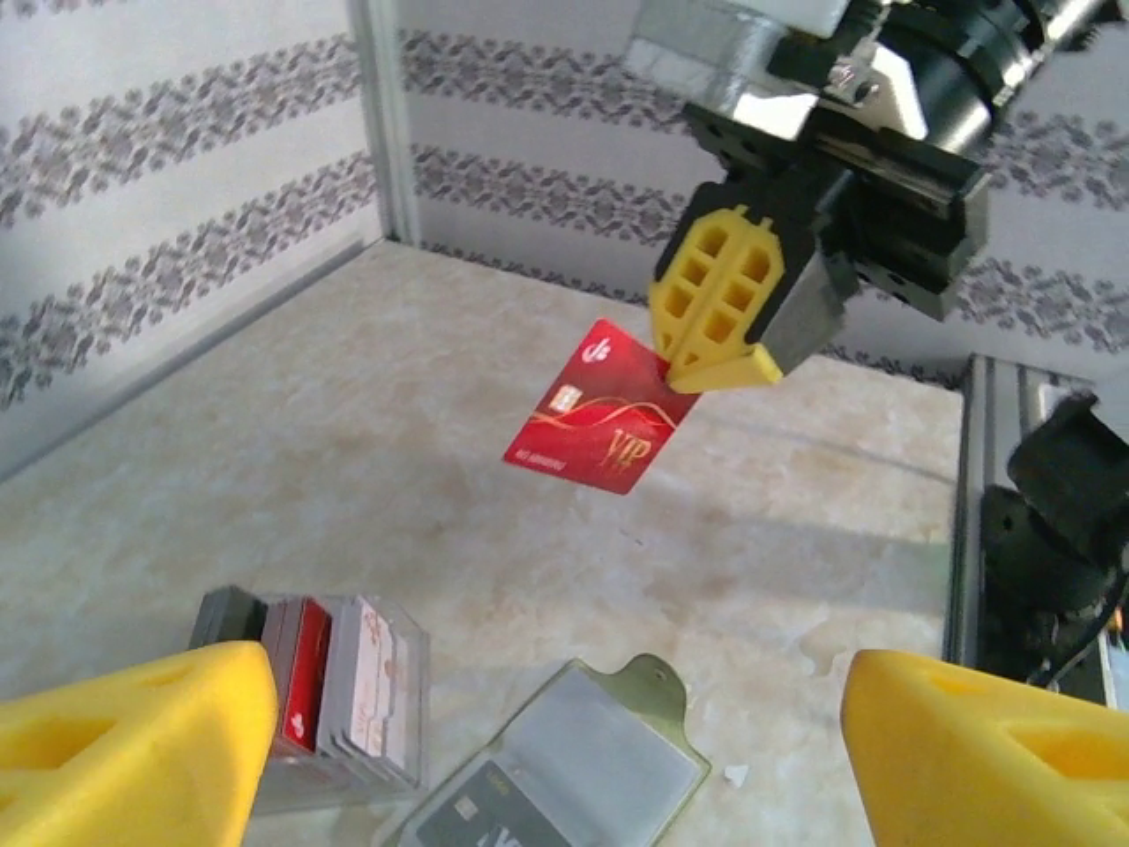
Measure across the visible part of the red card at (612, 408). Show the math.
True size ≈ 5.2 cm
Endpoints: (563, 479), (651, 353)
Size in the image = sqrt((651 - 563)^2 + (479 - 353)^2) = 154 px
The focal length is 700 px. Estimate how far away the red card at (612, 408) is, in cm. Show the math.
Depth = focal length * true size / size in the image = 700 * 5.2 / 154 = 23.6 cm
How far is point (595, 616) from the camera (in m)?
0.476
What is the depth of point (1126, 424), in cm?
38.4
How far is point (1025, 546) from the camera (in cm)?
46.2
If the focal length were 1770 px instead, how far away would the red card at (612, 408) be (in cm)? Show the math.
Depth = focal length * true size / size in the image = 1770 * 5.2 / 154 = 59.8 cm
